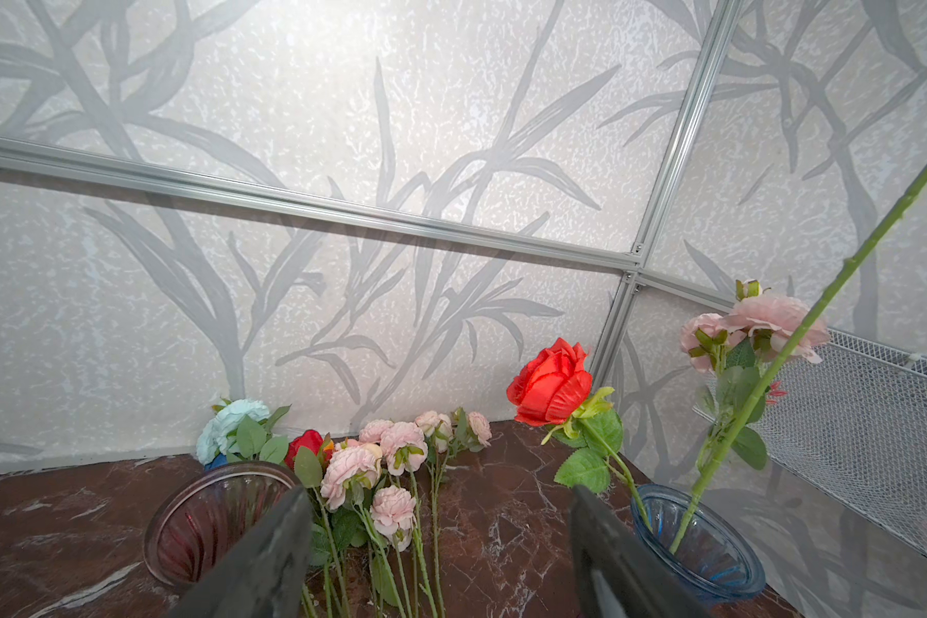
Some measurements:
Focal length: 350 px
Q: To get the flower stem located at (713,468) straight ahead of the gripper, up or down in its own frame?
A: down
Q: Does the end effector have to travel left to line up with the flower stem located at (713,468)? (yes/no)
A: no
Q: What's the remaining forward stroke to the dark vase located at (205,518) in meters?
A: roughly 0.111 metres
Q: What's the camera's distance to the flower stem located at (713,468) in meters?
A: roughly 0.336 metres
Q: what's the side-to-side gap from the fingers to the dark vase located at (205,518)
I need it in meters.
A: left: 0.177 metres
